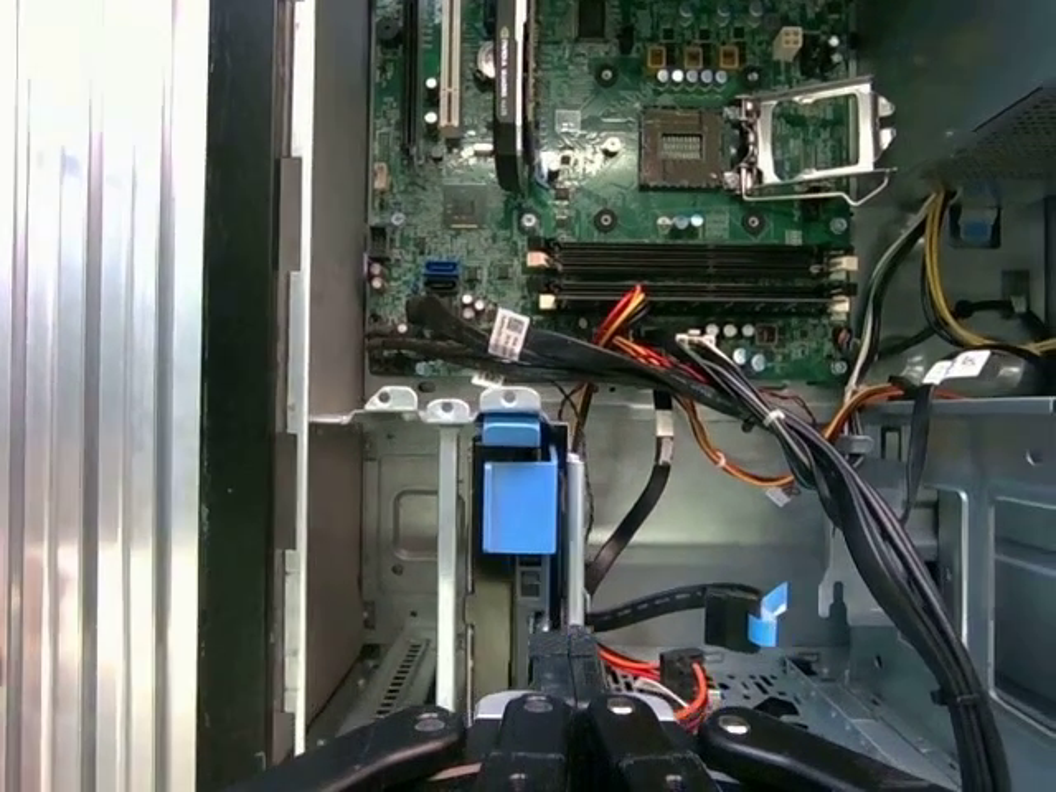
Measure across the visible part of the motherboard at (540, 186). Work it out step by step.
Physical span ≈ 22.8 cm
Edges: (371, 184), (830, 191)
Span in the image = sqrt((830 - 371)^2 + (191 - 184)^2) = 459 px
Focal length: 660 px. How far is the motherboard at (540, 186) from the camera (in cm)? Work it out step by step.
Depth = focal length * physical span / span in the image = 660 * 22.8 / 459 = 32.8 cm
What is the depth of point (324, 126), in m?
0.260
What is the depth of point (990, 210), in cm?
33.8
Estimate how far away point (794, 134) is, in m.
0.328
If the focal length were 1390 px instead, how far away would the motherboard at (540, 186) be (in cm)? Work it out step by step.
Depth = focal length * physical span / span in the image = 1390 * 22.8 / 459 = 69.0 cm
